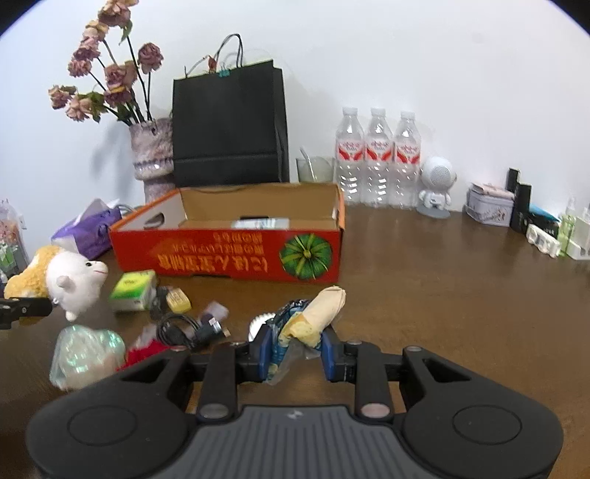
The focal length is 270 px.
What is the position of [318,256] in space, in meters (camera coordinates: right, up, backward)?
(0.025, 0.010, -0.308)

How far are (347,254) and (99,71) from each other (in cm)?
97.4

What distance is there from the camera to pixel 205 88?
487mm

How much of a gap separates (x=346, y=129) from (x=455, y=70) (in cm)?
32.4

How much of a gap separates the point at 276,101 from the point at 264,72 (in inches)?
2.65

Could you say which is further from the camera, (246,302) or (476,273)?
(476,273)

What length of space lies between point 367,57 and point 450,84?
0.671 ft

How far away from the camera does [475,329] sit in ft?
0.781

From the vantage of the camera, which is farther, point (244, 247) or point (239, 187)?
point (239, 187)

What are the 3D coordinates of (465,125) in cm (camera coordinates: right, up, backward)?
(40.3, 33.3, -49.8)

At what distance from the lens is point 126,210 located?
665 mm

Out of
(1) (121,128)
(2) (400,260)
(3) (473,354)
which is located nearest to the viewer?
(3) (473,354)

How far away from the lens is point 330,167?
1.962 feet

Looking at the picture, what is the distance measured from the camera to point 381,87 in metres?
0.507

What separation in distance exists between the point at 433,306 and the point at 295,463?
0.285 meters

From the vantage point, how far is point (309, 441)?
4.7 centimetres

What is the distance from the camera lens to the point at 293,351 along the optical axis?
119 mm

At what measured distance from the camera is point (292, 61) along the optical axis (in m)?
0.513

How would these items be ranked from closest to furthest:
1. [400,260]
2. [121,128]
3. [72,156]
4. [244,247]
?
[244,247] → [400,260] → [121,128] → [72,156]

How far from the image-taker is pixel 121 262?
1.182 feet

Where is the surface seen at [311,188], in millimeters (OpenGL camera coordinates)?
(28, 142, -495)

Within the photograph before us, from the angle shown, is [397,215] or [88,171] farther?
[88,171]

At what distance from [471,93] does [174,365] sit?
73.6 centimetres
